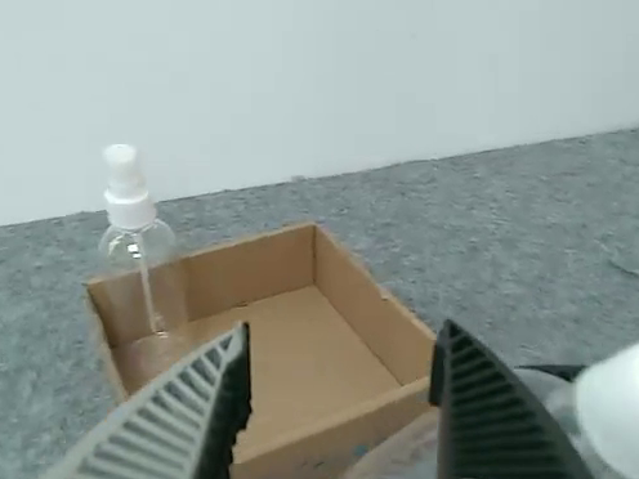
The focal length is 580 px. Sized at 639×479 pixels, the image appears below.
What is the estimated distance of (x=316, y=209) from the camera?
0.54 m

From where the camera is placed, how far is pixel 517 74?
1.950 ft

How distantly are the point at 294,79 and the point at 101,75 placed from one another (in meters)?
0.16

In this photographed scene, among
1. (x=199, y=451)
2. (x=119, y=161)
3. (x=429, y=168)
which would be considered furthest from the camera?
(x=429, y=168)

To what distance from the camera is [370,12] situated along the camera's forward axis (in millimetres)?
503

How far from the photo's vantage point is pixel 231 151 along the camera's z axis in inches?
21.14

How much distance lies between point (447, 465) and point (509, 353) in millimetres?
355

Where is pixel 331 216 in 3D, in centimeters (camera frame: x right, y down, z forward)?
(1.1, -2.1, 53.3)

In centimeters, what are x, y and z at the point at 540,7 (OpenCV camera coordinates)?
(21.0, -22.1, 55.8)

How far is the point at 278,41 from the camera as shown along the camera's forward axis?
48.6 cm

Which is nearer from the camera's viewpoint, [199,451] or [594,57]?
[199,451]

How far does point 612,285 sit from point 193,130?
37.2 cm

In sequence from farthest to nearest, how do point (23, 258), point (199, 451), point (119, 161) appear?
point (23, 258) → point (119, 161) → point (199, 451)

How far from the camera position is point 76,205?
1.700 ft

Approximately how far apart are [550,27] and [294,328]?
1.317ft

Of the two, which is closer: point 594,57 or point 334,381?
point 334,381

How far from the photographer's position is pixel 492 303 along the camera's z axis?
453 mm

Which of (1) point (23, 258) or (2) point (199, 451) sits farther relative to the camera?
(1) point (23, 258)

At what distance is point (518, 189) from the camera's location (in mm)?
576

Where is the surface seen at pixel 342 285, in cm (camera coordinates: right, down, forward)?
(1.6, 3.2, 41.1)

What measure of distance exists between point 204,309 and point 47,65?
0.22 meters

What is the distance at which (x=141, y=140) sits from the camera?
0.50 metres

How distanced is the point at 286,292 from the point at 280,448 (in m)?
0.17
